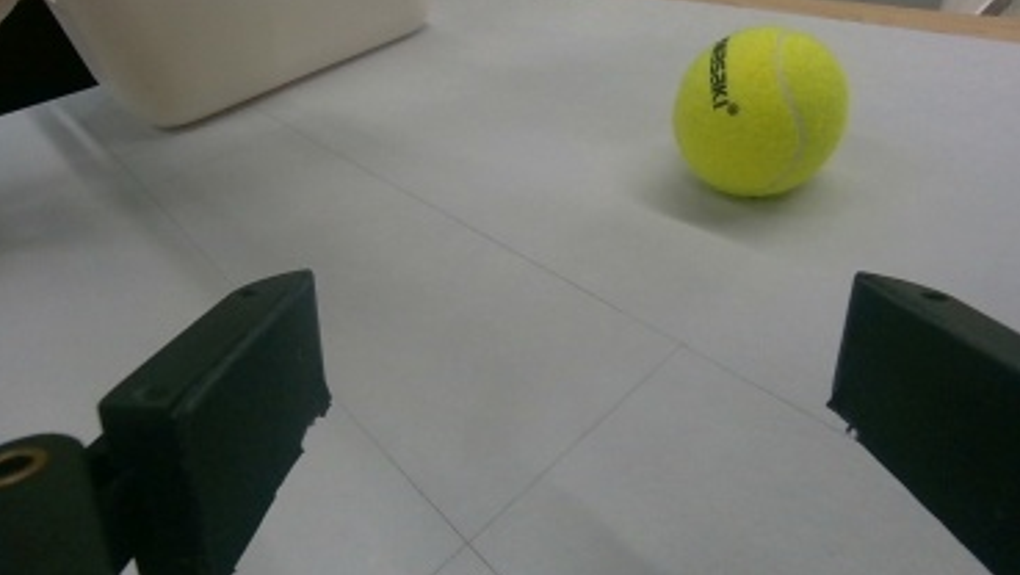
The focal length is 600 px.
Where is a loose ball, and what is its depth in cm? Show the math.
Position in the image: (761, 111)
Opposite edges: (675, 111), (847, 111)
Size in the image = 847 − 675 = 172 px
True size ≈ 6.2 cm
Distance = focal length × true size / size in the image = 600 × 6.2 / 172 = 21.6 cm
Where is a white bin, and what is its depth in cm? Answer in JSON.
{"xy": [228, 15], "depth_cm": 38.1}
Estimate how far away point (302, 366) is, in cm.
8.6
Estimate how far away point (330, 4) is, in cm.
42.6
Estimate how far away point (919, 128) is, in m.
0.280
